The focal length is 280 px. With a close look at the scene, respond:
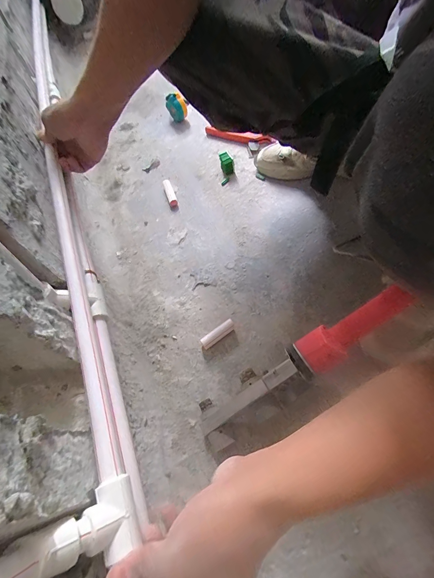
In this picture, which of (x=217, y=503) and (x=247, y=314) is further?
(x=247, y=314)

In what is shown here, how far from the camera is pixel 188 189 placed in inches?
27.74

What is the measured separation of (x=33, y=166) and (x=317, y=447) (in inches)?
19.51

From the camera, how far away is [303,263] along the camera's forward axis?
1.876 feet

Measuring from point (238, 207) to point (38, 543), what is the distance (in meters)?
0.63

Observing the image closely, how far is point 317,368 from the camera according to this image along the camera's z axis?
349mm

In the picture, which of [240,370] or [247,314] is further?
[247,314]

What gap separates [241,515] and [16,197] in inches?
14.22

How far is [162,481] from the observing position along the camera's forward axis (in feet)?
1.22

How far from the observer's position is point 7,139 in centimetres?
34.6

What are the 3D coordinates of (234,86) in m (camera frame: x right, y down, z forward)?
(0.025, -0.293, 0.400)

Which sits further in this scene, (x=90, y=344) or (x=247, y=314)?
(x=247, y=314)

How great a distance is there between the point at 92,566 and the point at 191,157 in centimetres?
82.1

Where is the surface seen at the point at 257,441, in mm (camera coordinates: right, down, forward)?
(60, 227, 411)

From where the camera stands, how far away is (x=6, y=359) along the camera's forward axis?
0.25m

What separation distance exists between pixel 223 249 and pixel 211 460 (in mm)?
391

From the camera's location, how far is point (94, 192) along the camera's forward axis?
0.70 meters

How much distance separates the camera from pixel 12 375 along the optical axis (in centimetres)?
26.2

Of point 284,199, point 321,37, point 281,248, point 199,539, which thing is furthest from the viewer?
point 284,199

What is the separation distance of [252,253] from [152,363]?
0.30 metres

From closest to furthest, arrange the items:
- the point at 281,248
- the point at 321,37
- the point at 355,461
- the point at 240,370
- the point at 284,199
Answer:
the point at 355,461
the point at 321,37
the point at 240,370
the point at 281,248
the point at 284,199

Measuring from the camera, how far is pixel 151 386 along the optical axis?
456mm

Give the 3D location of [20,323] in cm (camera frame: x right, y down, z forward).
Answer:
(-16.1, 2.9, 22.7)
